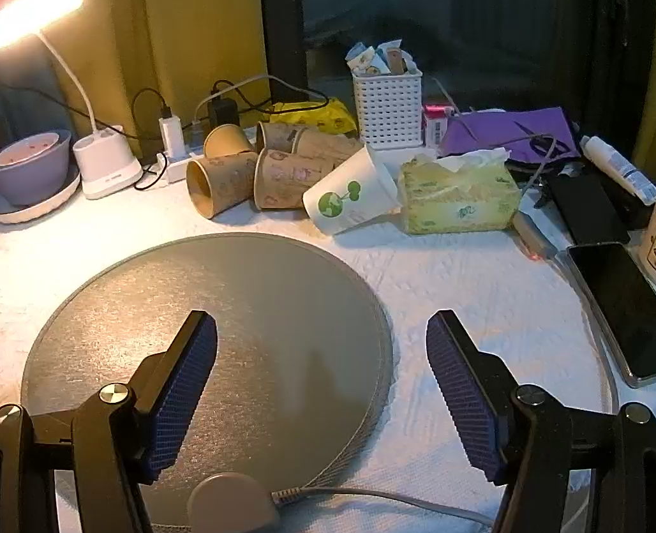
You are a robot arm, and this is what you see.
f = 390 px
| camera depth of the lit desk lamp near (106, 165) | 53.8 cm |
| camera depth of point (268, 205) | 44.4 cm |
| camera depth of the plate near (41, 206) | 45.6 cm |
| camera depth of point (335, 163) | 44.7 cm |
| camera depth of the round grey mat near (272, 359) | 28.8 cm |
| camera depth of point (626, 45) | 64.4 cm |
